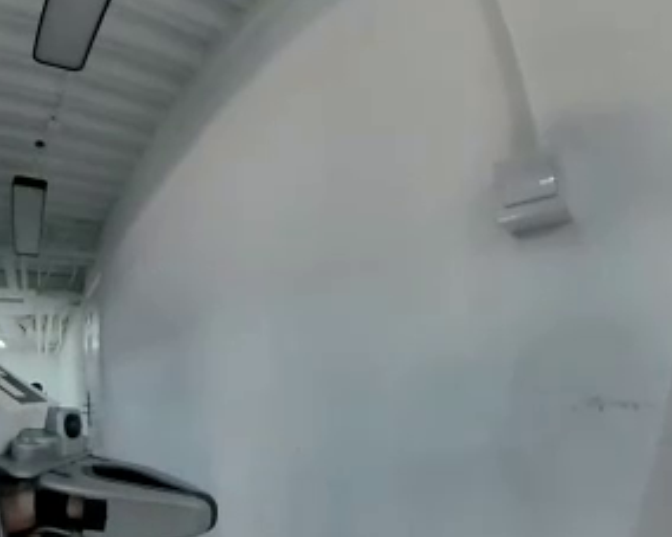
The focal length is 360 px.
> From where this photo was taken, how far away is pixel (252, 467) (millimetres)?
~819 millimetres.
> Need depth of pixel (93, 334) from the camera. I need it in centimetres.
~323.3 centimetres.
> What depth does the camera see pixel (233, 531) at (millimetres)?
~861 millimetres.
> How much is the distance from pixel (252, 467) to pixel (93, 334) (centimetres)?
~324.8 centimetres.
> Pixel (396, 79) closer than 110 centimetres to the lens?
Yep.
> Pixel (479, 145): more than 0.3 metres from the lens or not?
Yep.
